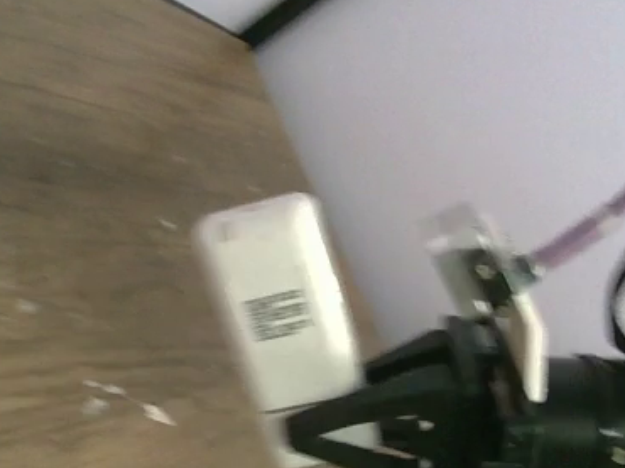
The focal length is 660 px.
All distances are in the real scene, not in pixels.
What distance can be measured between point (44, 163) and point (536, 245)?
53.9cm

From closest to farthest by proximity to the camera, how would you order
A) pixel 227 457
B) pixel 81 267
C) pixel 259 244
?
1. pixel 259 244
2. pixel 81 267
3. pixel 227 457

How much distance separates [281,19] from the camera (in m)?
0.875

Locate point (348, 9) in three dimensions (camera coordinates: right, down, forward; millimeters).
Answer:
(44, -281, 863)

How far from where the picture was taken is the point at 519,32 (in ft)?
2.543

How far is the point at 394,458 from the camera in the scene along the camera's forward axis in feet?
0.947

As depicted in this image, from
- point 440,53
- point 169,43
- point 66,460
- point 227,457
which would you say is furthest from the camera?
point 440,53

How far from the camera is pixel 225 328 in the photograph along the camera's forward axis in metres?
0.512

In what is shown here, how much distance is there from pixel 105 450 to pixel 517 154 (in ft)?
1.898

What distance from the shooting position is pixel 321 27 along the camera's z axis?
87.8 centimetres

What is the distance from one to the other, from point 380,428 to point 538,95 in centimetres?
57.0

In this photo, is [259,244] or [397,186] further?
[397,186]

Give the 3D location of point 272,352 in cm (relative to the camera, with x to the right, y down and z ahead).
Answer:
(-1.7, 5.1, 28.1)

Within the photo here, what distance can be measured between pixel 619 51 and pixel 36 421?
2.241ft

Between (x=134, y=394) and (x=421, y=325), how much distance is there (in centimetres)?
47.3

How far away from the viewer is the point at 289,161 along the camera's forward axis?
0.797m

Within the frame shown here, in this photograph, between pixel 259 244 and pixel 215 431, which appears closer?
pixel 259 244

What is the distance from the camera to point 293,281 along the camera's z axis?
0.890ft

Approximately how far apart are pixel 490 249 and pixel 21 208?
277mm

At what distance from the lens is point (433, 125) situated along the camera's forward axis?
2.653ft

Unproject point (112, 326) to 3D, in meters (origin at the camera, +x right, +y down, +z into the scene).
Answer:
(-0.126, 0.058, 0.406)

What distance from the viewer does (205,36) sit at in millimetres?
761

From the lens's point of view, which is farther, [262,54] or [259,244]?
[262,54]
